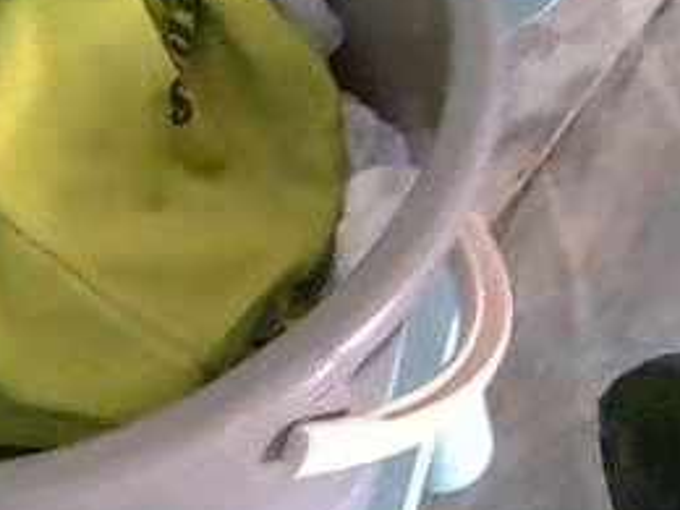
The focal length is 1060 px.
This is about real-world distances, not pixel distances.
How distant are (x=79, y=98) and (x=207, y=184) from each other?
0.050 meters

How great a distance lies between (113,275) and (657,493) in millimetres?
243

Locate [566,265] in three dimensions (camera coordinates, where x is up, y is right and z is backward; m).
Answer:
(-0.011, 0.197, -0.983)

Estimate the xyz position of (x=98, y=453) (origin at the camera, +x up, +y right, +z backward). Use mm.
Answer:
(-48, -58, -246)

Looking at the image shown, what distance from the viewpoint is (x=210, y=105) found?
0.365m

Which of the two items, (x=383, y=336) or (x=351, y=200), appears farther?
(x=351, y=200)

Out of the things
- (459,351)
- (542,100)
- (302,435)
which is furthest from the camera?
(542,100)

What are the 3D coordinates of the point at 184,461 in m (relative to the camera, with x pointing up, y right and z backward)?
(-0.050, -0.037, -0.249)

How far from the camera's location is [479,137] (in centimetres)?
30.9

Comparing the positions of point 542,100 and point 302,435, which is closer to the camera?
point 302,435

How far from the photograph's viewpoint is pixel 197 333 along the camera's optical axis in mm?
315

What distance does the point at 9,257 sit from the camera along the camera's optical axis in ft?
1.021

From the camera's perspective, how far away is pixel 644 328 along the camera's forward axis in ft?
3.092

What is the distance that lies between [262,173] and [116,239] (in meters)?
0.058

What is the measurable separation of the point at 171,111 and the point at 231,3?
42 mm

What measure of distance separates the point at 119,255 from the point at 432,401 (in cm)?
10.5

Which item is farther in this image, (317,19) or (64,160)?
(317,19)

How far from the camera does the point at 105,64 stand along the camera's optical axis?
33.9 centimetres

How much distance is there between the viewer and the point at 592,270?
0.978 meters

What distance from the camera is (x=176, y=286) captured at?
1.062 ft

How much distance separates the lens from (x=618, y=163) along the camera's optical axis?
1044 mm

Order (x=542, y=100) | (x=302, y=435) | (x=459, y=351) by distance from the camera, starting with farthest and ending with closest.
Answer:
(x=542, y=100), (x=459, y=351), (x=302, y=435)
